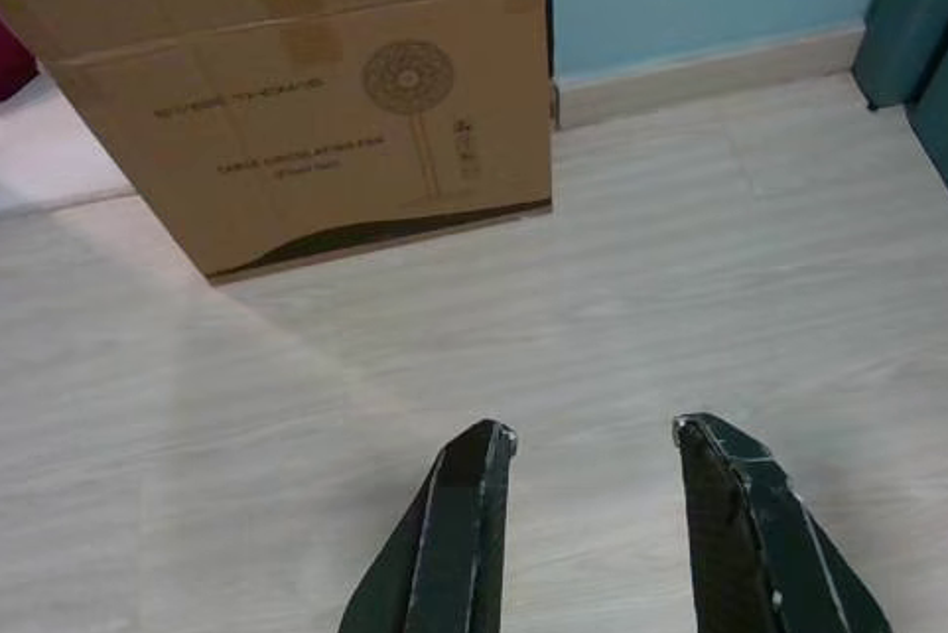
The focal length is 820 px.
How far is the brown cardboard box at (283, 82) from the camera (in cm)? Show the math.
Actual size ~ 42.1 cm
Endpoints: (58, 82), (546, 82)
Size in the image = 546 - 58 = 488 px
Depth = focal length * actual size / size in the image = 820 * 42.1 / 488 = 70.7 cm
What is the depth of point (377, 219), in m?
0.907
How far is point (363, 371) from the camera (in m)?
0.900
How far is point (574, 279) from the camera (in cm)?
94.9
